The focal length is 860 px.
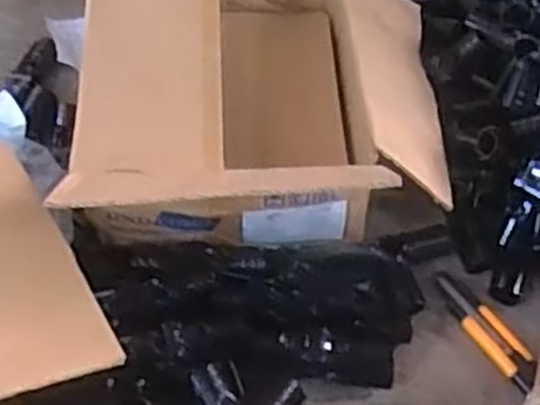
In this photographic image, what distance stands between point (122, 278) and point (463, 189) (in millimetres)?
350

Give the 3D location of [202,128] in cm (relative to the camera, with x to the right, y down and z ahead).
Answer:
(-6.6, -7.2, 82.9)

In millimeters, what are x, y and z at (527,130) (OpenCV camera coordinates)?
(260, -72, 863)

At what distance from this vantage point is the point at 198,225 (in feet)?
2.656

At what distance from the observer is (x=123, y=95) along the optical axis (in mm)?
847

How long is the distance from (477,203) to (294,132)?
205 mm

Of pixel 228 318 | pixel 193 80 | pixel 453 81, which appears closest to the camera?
pixel 228 318

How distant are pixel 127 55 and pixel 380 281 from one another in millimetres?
344

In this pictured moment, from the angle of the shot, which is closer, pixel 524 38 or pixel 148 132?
pixel 148 132

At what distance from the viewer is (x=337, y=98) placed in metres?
0.952

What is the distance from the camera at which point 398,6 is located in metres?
1.012

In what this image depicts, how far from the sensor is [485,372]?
2.723ft

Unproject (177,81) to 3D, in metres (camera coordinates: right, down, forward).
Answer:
(-0.094, -0.123, 0.865)

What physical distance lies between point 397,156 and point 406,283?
0.450 ft

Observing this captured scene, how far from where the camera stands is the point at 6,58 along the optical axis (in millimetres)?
1029

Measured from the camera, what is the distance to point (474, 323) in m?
0.860

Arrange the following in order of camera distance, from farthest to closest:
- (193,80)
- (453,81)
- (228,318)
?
(453,81), (193,80), (228,318)

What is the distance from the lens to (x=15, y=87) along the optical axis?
96.2 centimetres

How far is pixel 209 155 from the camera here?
79.5cm

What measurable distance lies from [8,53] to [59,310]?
18.08 inches

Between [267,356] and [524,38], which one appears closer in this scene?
[267,356]

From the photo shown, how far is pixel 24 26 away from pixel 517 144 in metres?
0.609

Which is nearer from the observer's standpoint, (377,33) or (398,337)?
(398,337)
